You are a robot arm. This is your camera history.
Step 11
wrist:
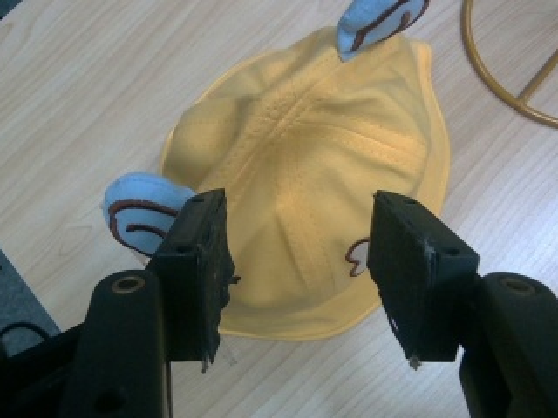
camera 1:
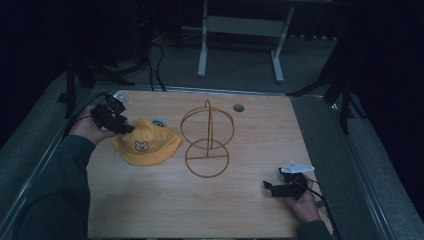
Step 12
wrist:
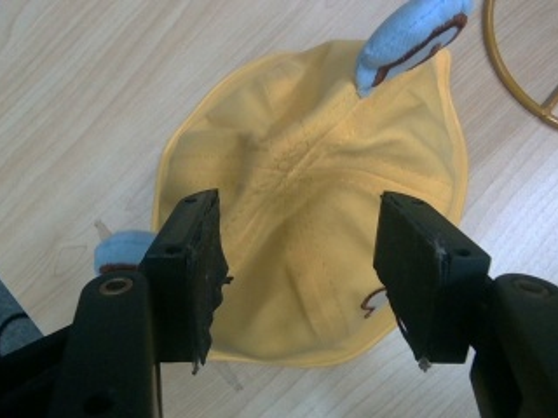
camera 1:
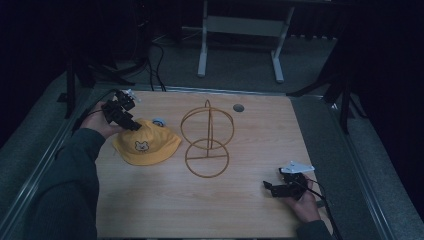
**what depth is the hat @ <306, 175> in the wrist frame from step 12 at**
It's 127 mm away.

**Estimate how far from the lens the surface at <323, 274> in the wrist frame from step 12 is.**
The surface at <323, 274> in the wrist frame from step 12 sits about 149 mm away.

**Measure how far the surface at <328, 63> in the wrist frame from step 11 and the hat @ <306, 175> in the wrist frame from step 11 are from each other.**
roughly 46 mm

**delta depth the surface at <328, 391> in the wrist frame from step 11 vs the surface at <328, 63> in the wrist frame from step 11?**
99 mm.

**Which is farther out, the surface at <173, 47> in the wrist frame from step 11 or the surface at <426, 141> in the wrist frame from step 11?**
That's the surface at <173, 47> in the wrist frame from step 11.

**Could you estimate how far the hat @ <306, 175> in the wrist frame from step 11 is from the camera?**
Close to 163 mm.

